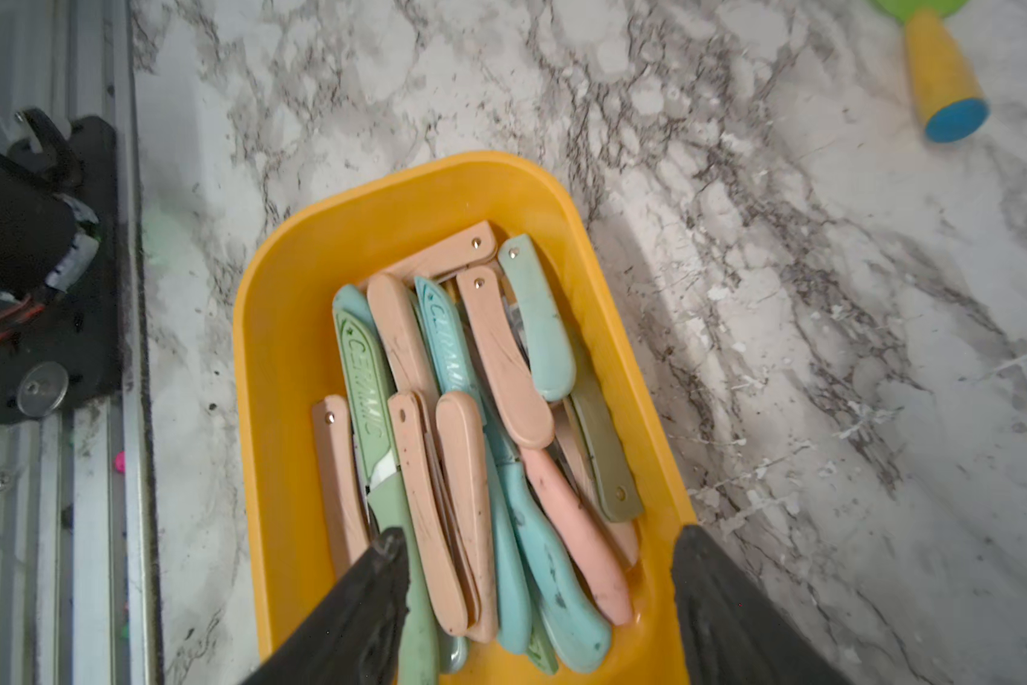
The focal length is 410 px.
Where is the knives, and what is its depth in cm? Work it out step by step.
Location: (499, 363)
Edges: (469, 269), (539, 448)
Size in the image = sqrt((539 - 469)^2 + (448 - 269)^2) = 192 px
Physical size: about 9.6 cm
Depth = focal length * physical size / size in the image = 410 * 9.6 / 192 = 20.5 cm
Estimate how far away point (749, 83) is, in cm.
27.4
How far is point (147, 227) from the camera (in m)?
0.278
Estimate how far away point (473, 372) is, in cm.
21.1
